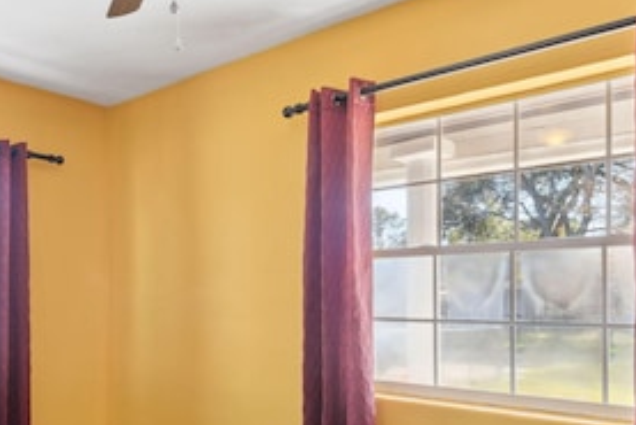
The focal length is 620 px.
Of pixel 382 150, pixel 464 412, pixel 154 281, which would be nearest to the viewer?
pixel 464 412

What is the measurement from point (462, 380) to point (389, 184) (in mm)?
989

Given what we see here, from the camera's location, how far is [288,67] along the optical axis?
3.59 metres

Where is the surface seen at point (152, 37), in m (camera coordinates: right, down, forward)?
(-0.90, -0.92, 3.40)

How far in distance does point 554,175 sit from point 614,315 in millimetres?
601

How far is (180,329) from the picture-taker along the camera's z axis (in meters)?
3.81

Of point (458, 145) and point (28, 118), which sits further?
point (28, 118)

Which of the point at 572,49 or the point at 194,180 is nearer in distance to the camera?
the point at 572,49

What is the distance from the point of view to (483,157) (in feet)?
10.1

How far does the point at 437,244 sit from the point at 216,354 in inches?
54.8

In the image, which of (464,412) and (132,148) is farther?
(132,148)

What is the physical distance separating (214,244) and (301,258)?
69 centimetres

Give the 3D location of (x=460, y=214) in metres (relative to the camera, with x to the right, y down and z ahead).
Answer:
(0.59, 0.04, 3.06)

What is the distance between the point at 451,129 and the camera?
125 inches

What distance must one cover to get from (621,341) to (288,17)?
6.71ft

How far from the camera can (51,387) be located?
3766 millimetres

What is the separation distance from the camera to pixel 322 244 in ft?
10.1

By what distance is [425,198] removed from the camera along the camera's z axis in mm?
3186

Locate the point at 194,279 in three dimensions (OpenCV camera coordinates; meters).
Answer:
(-0.77, 0.41, 3.78)

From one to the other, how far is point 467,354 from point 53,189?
2.72 m

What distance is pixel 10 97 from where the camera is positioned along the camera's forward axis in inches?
149

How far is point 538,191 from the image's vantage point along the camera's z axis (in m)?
2.91

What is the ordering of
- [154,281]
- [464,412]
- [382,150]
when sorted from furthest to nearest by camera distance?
1. [154,281]
2. [382,150]
3. [464,412]
